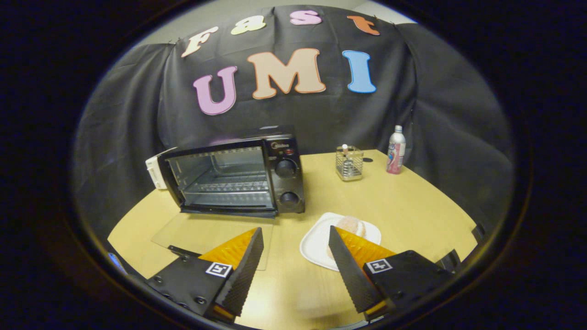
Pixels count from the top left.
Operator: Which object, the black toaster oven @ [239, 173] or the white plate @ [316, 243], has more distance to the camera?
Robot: The black toaster oven, by depth.
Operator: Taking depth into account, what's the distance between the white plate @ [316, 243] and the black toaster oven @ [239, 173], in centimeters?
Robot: roughly 35.4 cm
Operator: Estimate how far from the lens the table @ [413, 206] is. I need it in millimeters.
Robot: 280 mm or so.
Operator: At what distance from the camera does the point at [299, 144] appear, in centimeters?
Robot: Depth: 73.5 cm.
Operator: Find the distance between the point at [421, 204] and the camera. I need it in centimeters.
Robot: Its depth is about 28.0 cm.
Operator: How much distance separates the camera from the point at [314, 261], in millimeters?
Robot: 192 mm, roughly.
